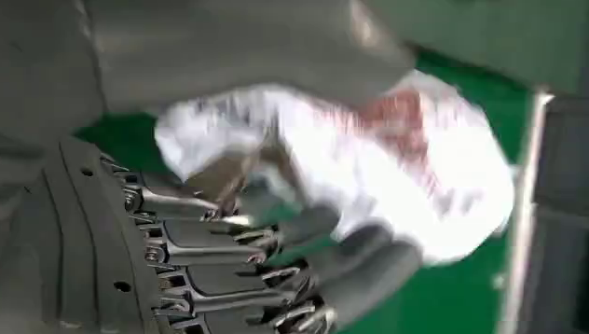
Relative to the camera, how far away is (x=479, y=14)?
16.52 inches

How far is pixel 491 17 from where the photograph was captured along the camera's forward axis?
437 mm

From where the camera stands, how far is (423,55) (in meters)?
0.404

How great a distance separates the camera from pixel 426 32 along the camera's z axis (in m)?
0.367

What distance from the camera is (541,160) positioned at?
234.6 centimetres

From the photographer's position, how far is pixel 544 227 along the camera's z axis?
92.95 inches
